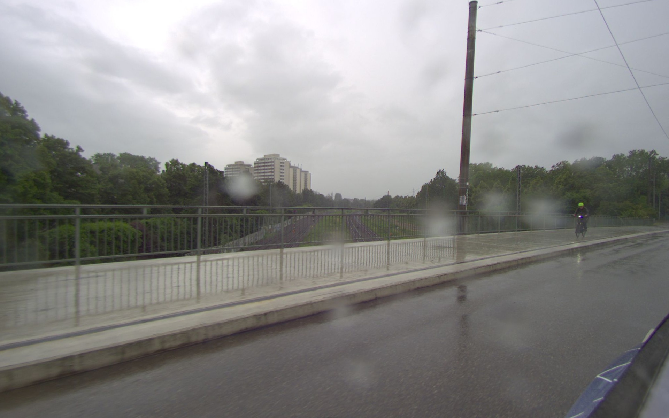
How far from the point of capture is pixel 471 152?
1731 centimetres

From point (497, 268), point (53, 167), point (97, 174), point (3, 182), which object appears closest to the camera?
point (497, 268)

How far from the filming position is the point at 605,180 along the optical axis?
69922 millimetres

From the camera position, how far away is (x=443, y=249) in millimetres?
10452

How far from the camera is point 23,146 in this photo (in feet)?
109

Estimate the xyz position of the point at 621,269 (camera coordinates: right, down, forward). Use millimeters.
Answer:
(7445, 1588, 8841)

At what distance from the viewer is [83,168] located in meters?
45.0

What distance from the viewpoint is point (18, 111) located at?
116 feet

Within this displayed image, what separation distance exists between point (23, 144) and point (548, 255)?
139 ft

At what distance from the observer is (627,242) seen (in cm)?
1706

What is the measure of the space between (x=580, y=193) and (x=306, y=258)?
72430 mm

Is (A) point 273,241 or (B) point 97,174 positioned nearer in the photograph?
(A) point 273,241

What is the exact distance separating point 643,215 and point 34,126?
80422 millimetres

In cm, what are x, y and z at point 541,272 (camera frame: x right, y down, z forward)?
(507, 155, 826)

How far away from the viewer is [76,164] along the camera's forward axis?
44.9m

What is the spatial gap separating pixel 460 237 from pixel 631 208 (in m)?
61.7

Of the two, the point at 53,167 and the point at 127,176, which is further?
the point at 127,176

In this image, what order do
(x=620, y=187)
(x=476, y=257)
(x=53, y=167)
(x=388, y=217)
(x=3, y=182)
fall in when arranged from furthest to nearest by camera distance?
(x=620, y=187) → (x=53, y=167) → (x=3, y=182) → (x=388, y=217) → (x=476, y=257)

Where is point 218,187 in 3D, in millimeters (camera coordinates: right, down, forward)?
(-19299, -2835, 59939)

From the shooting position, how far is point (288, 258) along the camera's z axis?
8283 mm

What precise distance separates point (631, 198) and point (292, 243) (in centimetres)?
7426

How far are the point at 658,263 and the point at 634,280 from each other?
382 cm

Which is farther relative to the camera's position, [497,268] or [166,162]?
[166,162]
